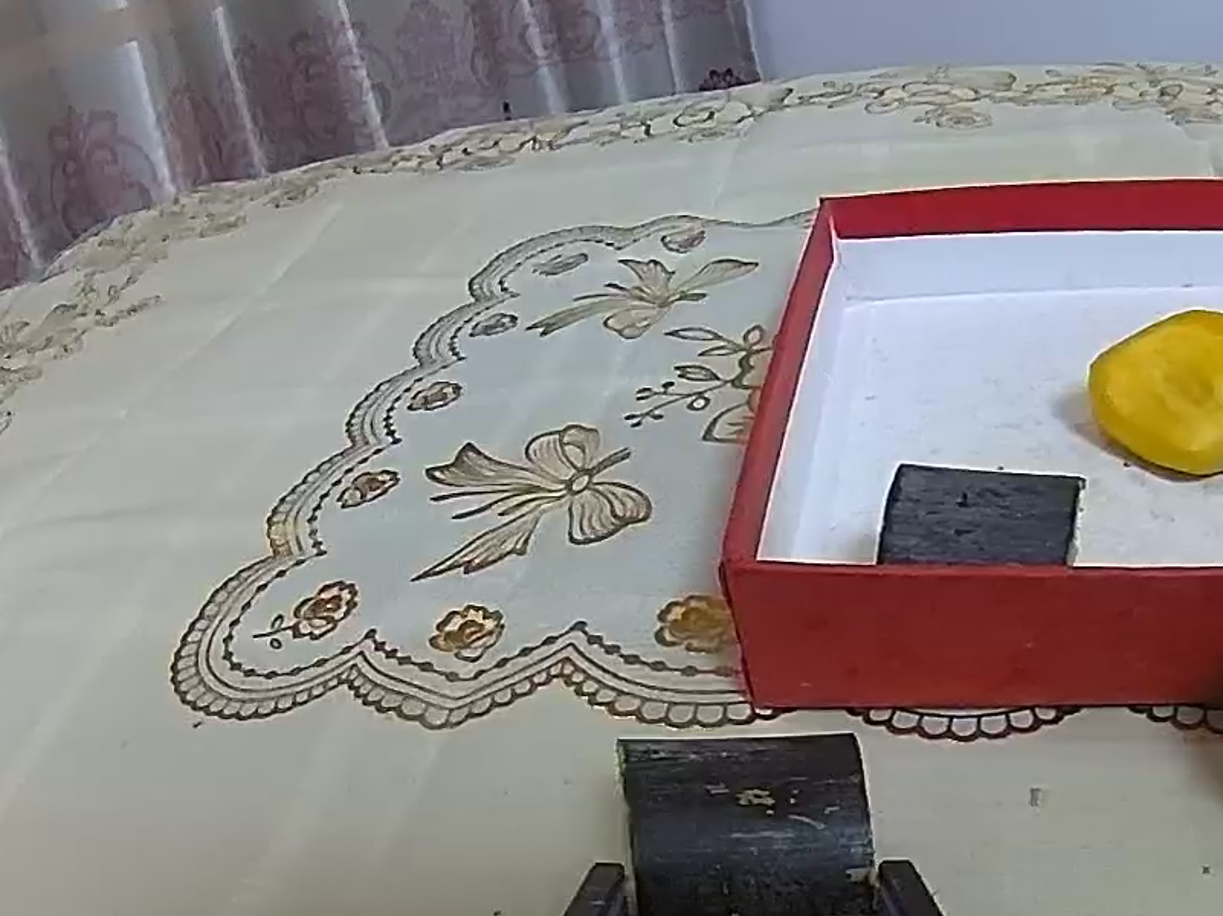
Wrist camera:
Printed on a clear overhead transparency and flipped over, which side of the yellow fruit near (1188, 397) would the dark block near (942, 515) show up on, right or left? Answer in JSON.
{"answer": "right"}

Which way should I push the dark block near (942, 515) to get it farther from the yellow fruit near (1188, 397): left or right, from the camera's view? Answer in JSON.
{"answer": "left"}

